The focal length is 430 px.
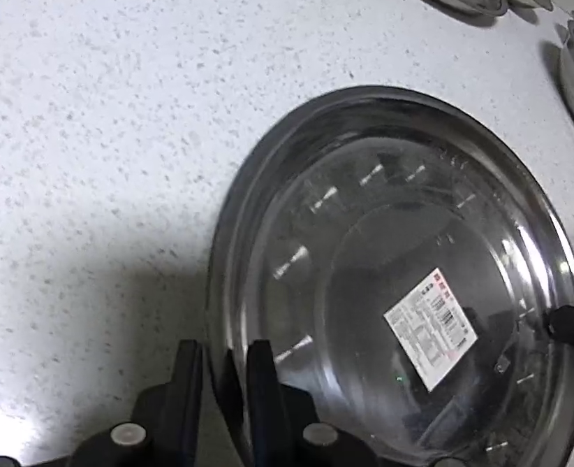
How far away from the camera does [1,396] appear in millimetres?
103

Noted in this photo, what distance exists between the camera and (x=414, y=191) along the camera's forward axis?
194 millimetres

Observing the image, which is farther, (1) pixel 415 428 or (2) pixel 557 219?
(2) pixel 557 219

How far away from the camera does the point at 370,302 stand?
16.5cm

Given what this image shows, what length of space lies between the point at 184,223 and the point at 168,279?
2.1cm

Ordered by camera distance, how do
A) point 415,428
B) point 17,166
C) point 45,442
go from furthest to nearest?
1. point 415,428
2. point 17,166
3. point 45,442

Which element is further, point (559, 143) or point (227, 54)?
point (559, 143)

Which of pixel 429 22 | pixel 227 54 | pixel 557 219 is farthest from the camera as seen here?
pixel 429 22

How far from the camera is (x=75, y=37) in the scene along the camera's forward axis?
6.22 inches

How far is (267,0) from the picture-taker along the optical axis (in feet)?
0.696

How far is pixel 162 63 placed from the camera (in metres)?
0.169

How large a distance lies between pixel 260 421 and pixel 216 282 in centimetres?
5.0

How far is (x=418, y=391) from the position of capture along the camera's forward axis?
162 mm

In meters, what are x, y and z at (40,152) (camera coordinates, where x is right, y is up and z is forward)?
(-0.088, 0.030, 0.135)

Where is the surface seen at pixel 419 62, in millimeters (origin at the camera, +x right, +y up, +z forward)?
(85, 105, 244)

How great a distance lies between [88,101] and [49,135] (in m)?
0.022

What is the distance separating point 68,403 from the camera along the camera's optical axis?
111 mm

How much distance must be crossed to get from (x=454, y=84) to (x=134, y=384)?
248 mm

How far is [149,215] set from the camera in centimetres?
14.3

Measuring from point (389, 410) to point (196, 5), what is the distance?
204 mm

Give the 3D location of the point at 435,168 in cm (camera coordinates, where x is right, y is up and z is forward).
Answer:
(7.4, 3.1, 20.2)

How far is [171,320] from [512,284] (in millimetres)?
173

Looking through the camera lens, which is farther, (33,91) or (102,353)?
(33,91)
